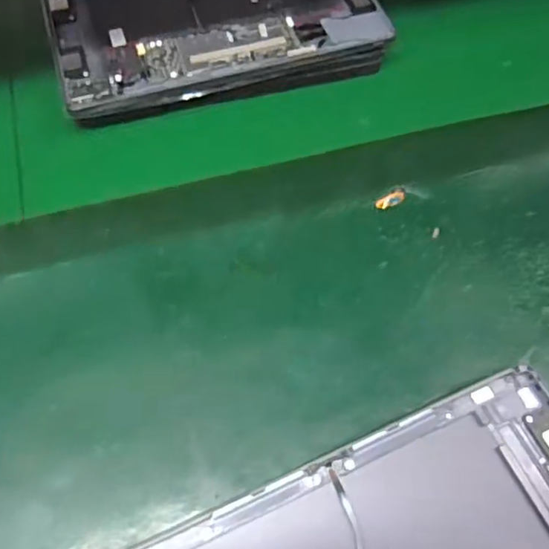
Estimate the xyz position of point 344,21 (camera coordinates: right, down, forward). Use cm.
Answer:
(5.4, -19.9, 43.8)

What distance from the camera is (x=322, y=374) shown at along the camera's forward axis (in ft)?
1.067

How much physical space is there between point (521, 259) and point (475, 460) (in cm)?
13.8

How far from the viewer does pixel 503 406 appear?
1.009ft

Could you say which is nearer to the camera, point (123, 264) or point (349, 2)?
point (123, 264)

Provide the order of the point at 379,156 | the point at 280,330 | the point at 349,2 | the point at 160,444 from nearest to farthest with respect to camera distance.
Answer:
1. the point at 160,444
2. the point at 280,330
3. the point at 379,156
4. the point at 349,2

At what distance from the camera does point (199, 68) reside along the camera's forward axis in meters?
0.410

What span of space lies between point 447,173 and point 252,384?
203 millimetres

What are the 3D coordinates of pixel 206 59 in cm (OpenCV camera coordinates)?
(-5.2, -16.3, 41.6)

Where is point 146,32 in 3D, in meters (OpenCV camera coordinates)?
(-0.102, -0.191, 0.431)

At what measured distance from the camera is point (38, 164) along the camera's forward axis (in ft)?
1.311

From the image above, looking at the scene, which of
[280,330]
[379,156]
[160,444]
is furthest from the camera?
[379,156]

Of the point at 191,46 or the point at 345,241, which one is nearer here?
the point at 345,241

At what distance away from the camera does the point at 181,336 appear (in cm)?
33.5

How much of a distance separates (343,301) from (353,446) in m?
0.092

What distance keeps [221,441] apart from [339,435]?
6.6 centimetres

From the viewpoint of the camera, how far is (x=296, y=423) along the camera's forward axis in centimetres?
31.1

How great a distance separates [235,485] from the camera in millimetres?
295

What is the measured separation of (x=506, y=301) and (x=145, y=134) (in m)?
0.283

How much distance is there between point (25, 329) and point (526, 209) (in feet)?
1.095

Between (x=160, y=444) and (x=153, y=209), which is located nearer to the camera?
(x=160, y=444)

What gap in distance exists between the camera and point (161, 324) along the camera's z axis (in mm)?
338

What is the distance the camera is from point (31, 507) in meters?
0.285
